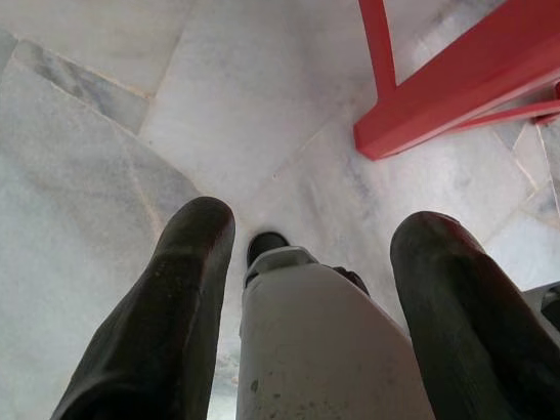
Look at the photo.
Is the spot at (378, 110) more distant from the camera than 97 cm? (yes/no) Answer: no
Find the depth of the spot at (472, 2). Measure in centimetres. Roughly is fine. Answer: 65
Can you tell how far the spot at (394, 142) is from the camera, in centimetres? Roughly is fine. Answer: 54
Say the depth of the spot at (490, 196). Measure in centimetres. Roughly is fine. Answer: 66
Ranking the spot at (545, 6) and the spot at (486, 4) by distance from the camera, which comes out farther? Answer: spot at (486, 4)
